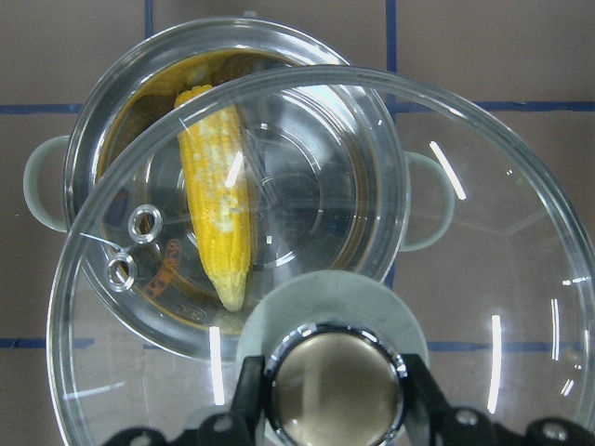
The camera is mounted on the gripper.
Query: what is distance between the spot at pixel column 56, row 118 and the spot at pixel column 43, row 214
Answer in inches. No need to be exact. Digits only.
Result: 6
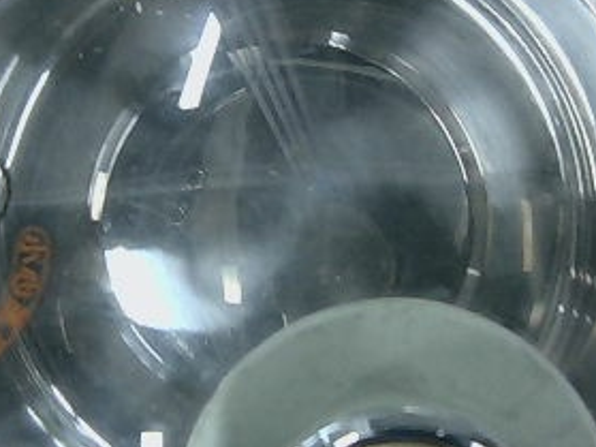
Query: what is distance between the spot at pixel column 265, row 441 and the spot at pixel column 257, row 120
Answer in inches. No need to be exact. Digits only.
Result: 4
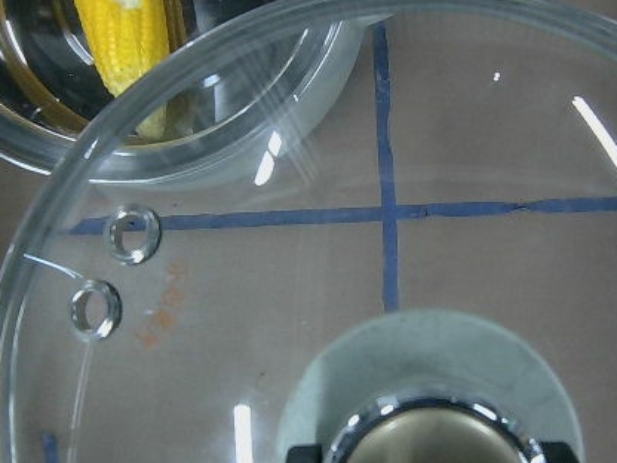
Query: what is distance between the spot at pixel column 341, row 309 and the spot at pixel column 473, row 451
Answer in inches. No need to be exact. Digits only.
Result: 13
